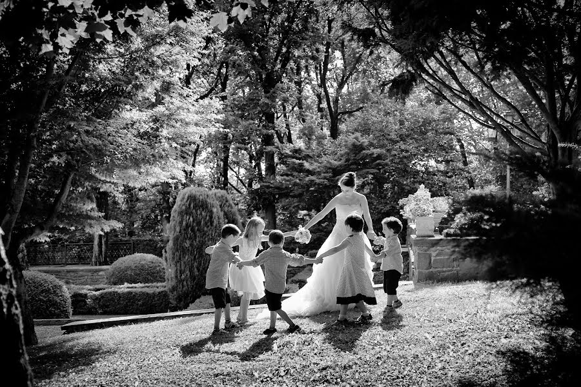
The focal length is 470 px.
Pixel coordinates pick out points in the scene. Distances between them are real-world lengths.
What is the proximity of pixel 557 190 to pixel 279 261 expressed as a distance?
3.97 meters

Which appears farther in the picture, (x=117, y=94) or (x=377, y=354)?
(x=117, y=94)

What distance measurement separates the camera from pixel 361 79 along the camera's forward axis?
77.3ft

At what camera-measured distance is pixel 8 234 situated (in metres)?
7.01

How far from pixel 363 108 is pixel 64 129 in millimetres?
17313

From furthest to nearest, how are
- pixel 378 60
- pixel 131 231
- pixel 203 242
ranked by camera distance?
pixel 131 231, pixel 203 242, pixel 378 60

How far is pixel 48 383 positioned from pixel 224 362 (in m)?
1.82

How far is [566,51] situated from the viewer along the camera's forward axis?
23.7ft

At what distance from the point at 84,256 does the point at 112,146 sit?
1730cm

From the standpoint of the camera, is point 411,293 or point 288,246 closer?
point 411,293

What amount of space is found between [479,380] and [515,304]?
2886 mm

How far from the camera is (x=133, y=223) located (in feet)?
88.9

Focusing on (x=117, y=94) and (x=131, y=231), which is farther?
(x=131, y=231)

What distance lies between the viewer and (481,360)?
4312mm

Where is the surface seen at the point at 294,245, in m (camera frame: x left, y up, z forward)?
(-0.17, -2.09, 18.95)

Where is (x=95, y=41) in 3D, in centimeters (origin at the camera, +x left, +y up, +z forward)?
(286, 223, 689)

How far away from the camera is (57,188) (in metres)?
8.72

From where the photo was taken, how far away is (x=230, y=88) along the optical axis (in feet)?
75.4

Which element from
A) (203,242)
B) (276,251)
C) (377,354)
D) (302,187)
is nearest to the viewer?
(377,354)

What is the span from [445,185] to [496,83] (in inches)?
181

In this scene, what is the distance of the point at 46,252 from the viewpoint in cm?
2244

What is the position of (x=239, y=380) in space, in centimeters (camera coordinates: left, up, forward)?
(47, -172, 435)

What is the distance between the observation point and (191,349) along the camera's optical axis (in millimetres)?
5602
